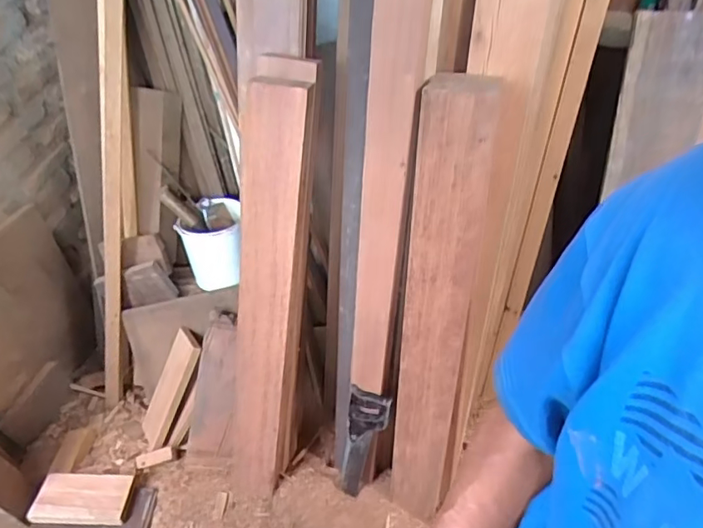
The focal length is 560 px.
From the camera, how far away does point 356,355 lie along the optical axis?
1.052 meters

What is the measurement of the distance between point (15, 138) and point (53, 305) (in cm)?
44.2

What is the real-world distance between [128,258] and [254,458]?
57.5cm

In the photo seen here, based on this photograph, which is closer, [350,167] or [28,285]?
[350,167]

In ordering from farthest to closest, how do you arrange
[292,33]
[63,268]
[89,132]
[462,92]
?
[63,268] > [89,132] > [292,33] > [462,92]

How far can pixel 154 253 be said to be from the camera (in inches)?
54.66

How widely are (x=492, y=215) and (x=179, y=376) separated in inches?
34.23

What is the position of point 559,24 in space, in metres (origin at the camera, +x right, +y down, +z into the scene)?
(0.352, -0.405, 0.941)

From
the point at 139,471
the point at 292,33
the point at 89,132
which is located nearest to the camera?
the point at 292,33

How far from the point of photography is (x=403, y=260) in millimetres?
987

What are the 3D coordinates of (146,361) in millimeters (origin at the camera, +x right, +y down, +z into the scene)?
(-548, 258, 1479)

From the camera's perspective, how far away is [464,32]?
4.060 ft

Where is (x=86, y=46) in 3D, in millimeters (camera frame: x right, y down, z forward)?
(-532, -436, 1111)

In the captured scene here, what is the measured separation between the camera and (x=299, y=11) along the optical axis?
2.726 feet

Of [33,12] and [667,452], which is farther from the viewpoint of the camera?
[33,12]

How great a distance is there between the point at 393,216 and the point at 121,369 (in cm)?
95.9

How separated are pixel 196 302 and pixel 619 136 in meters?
1.044

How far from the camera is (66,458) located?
4.519 feet

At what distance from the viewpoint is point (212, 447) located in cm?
137.1

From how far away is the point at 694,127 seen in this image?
1095 millimetres

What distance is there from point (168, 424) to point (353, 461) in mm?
518

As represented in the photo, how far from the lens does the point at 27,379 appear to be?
55.68 inches
